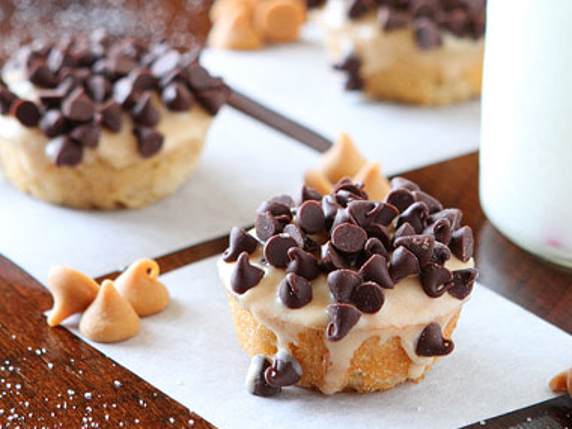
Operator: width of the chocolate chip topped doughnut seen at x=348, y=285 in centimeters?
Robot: 4.2 centimetres
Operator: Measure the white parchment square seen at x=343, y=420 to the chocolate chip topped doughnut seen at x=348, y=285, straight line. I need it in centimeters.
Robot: 2.4 centimetres
